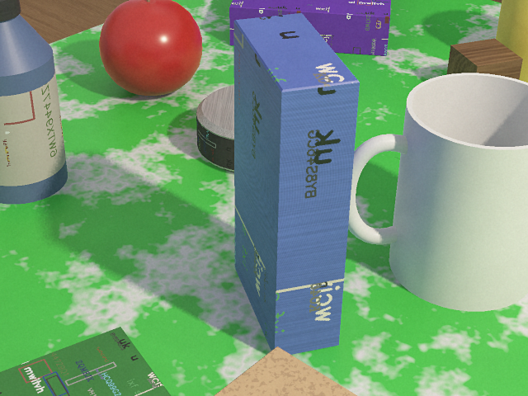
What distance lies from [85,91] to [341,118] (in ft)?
1.28

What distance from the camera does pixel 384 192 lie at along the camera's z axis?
66.0 centimetres

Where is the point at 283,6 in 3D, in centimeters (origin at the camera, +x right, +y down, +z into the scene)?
(1.7, -17.3, 84.0)

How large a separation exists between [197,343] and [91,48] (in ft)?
1.34

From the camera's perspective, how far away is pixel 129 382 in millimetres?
474

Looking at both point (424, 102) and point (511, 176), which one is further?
point (424, 102)

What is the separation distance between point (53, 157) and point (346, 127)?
266mm

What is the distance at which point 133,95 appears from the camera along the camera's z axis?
776 mm

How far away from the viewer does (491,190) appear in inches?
19.95

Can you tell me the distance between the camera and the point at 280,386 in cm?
40.7

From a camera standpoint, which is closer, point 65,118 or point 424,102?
point 424,102

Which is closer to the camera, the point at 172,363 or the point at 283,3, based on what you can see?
the point at 172,363

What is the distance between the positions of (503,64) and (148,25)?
11.14 inches

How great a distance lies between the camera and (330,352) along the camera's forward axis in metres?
0.52

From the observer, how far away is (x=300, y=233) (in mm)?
475

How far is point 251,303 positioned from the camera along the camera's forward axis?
0.56m

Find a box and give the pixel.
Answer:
(292, 178)

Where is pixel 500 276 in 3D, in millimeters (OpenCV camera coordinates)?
(137, 46, 542)
